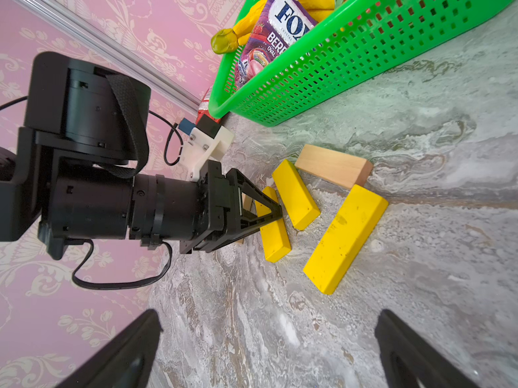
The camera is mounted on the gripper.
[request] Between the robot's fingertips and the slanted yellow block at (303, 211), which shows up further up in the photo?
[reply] the slanted yellow block at (303, 211)
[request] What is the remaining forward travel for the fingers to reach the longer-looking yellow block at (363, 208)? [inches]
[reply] 4.0
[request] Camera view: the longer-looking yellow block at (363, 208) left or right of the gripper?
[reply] right
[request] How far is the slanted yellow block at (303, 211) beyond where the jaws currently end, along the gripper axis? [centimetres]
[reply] 14.5
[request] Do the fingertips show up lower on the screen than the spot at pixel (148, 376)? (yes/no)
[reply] no
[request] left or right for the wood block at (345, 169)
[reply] right
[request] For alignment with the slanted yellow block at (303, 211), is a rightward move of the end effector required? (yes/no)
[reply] yes
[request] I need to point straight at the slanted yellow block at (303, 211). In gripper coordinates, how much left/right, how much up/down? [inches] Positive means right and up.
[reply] (1.6, -1.3)
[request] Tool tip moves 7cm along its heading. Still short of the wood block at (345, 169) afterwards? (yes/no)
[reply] yes
